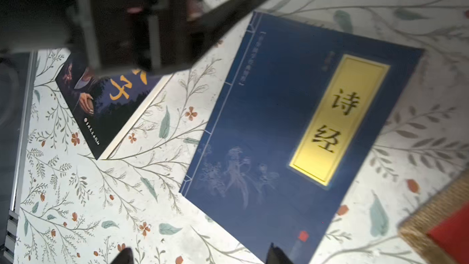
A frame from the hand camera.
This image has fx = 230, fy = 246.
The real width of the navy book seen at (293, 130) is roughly 13.5 cm.
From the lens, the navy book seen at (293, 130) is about 20.2 cm away.
